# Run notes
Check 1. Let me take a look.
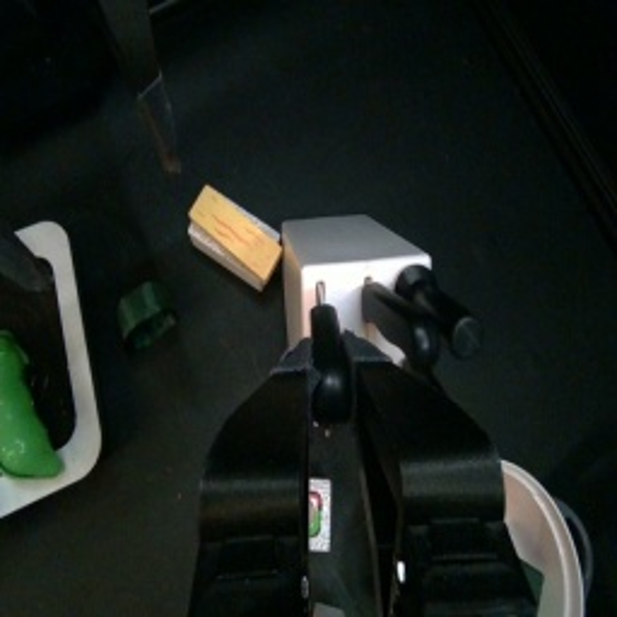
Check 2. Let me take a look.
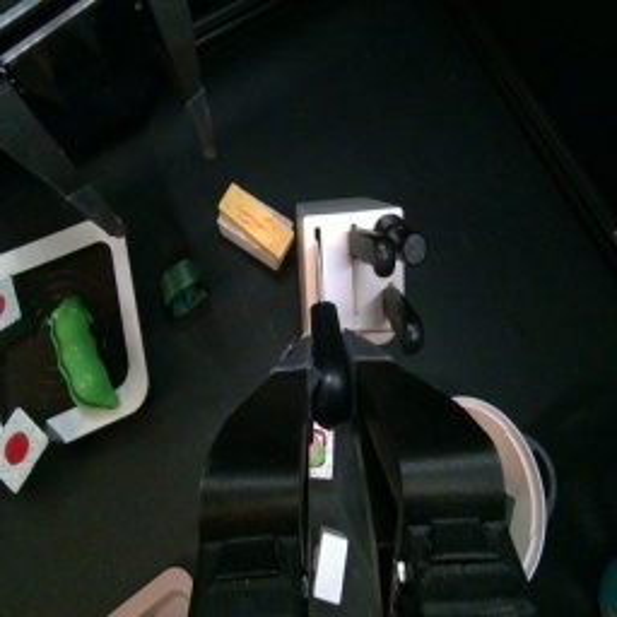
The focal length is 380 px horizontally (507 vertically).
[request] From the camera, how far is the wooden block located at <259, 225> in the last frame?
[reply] 37 cm.
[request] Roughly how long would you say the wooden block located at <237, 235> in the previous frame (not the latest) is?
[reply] 8 cm.
